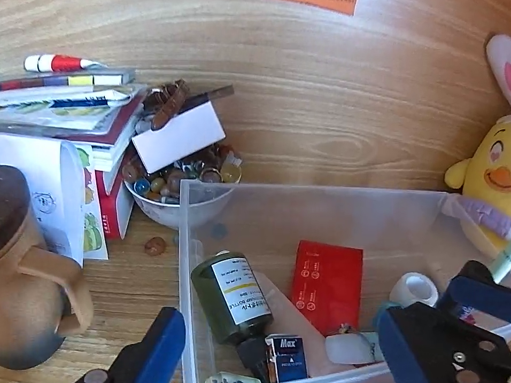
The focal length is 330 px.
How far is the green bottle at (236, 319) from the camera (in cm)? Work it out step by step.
Real size ≈ 4.0 cm
Opposite edges: (212, 331), (268, 306)
Size in the image = √((268 - 212)² + (331 - 306)²) = 61 px
Depth = focal length · real size / size in the image = 330 · 4.0 / 61 = 21.6 cm
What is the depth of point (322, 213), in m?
0.281
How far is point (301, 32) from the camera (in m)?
0.277
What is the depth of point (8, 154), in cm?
14.8
